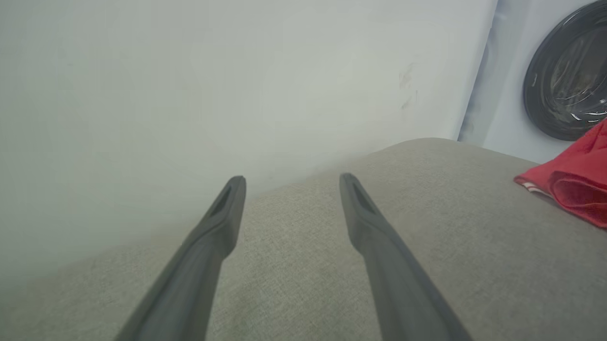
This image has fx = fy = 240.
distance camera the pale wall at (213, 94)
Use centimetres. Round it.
~37 cm
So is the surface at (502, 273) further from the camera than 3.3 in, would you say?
yes
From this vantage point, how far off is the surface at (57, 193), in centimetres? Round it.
~29 cm
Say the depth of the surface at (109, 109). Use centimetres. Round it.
~30 cm
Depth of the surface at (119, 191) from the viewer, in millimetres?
~335 mm
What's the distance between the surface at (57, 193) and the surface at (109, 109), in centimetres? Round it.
~13 cm
